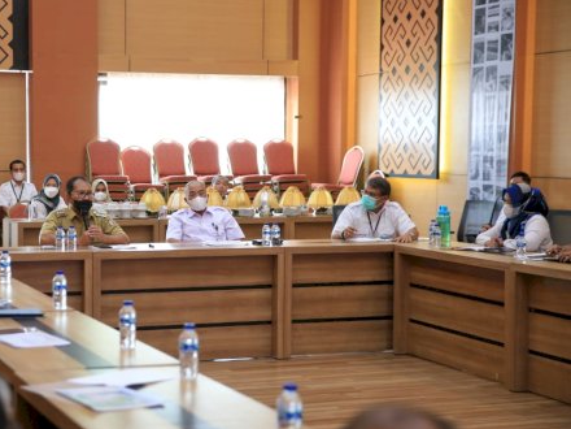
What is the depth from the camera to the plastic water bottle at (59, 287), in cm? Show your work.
Edge pixels: (59, 270), (59, 310)
Actual span across the line of sight ~ 17.6 cm
Apparent span = 310 - 270 = 40 px
Focal length ~ 1060 px
Depth = focal length * actual span / apparent span = 1060 * 17.6 / 40 = 466.4 cm
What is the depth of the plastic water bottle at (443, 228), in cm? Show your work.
Edge pixels: (443, 204), (443, 247)
Actual span across the line of sight ~ 29.6 cm
Apparent span = 247 - 204 = 43 px
Depth = focal length * actual span / apparent span = 1060 * 29.6 / 43 = 729.7 cm
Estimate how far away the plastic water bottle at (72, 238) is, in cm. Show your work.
Edge pixels: (72, 226), (72, 250)
Actual span across the line of sight ~ 16.6 cm
Apparent span = 250 - 226 = 24 px
Depth = focal length * actual span / apparent span = 1060 * 16.6 / 24 = 733.2 cm
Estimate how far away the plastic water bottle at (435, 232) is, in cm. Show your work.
Edge pixels: (434, 218), (434, 246)
Actual span across the line of sight ~ 19.4 cm
Apparent span = 246 - 218 = 28 px
Depth = focal length * actual span / apparent span = 1060 * 19.4 / 28 = 734.4 cm
